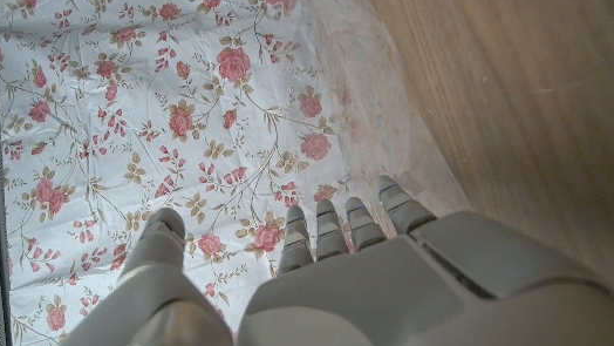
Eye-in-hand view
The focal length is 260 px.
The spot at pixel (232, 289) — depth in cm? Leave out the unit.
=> 53.4
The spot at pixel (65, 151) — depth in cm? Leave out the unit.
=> 62.9
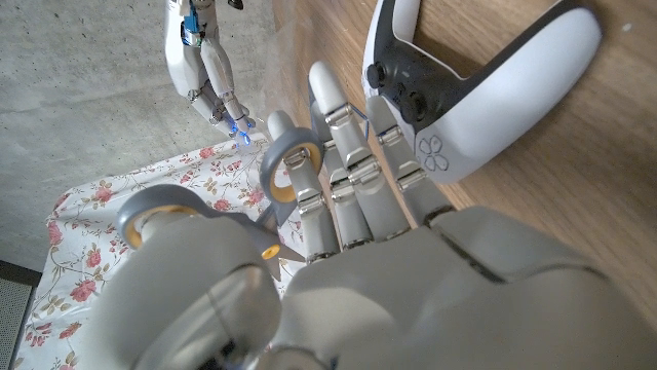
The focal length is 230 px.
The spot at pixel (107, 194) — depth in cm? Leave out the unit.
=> 85.1
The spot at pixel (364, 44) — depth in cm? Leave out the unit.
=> 29.5
